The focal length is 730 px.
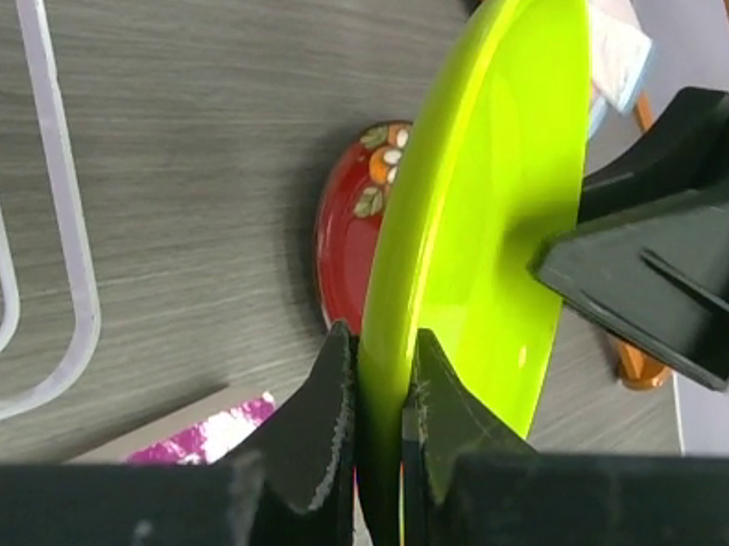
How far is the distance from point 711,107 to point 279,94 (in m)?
0.20

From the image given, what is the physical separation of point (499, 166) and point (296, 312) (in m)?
0.18

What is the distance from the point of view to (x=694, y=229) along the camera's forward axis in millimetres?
215

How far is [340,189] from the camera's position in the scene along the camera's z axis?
0.36 meters

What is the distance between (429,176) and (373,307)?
0.073ft

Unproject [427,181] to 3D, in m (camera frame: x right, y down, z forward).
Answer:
(0.010, -0.014, 0.114)

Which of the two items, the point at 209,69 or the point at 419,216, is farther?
the point at 209,69

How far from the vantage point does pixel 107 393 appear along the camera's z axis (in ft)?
0.97

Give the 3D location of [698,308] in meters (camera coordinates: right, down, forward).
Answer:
(0.106, 0.011, 0.225)

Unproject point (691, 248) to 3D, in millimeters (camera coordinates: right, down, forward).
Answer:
(100, -8, 216)

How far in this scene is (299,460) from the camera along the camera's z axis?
0.08m

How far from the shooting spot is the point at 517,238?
218mm

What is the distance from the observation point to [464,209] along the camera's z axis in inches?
7.60

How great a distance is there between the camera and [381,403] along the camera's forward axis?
0.358ft

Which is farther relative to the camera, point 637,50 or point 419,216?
point 637,50

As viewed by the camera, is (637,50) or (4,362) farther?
(637,50)

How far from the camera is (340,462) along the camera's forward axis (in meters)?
0.08

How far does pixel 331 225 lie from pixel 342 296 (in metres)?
0.04

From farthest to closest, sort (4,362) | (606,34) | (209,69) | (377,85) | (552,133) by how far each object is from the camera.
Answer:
1. (606,34)
2. (377,85)
3. (209,69)
4. (4,362)
5. (552,133)

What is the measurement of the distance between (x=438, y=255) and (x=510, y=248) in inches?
1.72

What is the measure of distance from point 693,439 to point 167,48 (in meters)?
0.70

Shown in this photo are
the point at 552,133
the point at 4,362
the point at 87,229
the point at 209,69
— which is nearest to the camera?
the point at 552,133

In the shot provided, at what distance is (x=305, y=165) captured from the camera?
375 millimetres
